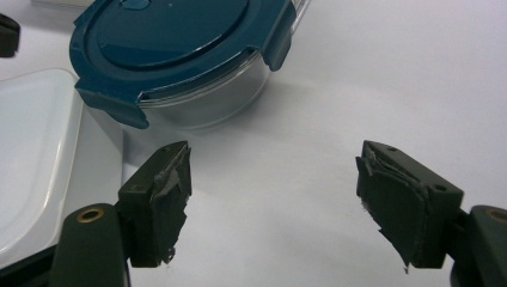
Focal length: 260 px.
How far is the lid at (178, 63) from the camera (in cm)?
16.4
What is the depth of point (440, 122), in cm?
17.4
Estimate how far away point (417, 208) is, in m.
0.069
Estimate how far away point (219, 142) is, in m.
0.198
